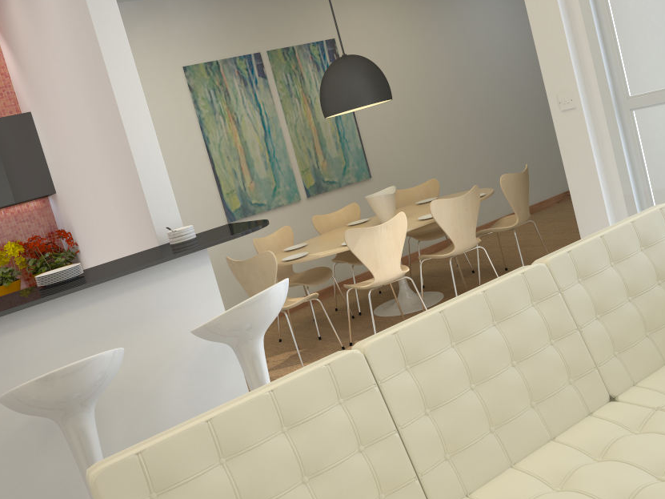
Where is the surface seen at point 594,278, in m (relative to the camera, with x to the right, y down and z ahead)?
(0.91, 0.10, 2.48)

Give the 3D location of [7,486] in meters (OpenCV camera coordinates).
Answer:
(-1.28, 0.93, 2.80)

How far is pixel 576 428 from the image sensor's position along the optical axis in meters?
2.22

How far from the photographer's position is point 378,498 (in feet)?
6.26

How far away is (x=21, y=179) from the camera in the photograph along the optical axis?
17.7 feet

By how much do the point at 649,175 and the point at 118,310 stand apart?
3.40 meters

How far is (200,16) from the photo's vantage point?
258 inches

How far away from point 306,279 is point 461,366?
3969mm

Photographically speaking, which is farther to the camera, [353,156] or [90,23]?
[353,156]

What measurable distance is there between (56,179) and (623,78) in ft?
13.4

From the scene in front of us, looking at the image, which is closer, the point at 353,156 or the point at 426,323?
the point at 426,323

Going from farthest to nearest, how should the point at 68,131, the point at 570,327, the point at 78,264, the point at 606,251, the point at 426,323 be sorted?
the point at 68,131
the point at 78,264
the point at 606,251
the point at 570,327
the point at 426,323

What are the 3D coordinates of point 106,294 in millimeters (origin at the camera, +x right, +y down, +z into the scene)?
(-964, 191, 3014)

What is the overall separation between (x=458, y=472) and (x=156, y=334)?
1.60m

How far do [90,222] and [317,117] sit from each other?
300cm

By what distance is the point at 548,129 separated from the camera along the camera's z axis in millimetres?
9001

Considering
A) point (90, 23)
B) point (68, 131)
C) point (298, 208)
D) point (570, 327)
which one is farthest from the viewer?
point (298, 208)

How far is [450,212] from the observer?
206 inches

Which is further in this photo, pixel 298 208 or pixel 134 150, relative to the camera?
pixel 298 208

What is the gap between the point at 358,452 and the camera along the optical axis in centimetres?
192

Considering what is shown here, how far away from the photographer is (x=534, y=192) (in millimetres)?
8849

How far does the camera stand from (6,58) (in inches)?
221

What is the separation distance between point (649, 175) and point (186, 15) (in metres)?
4.24
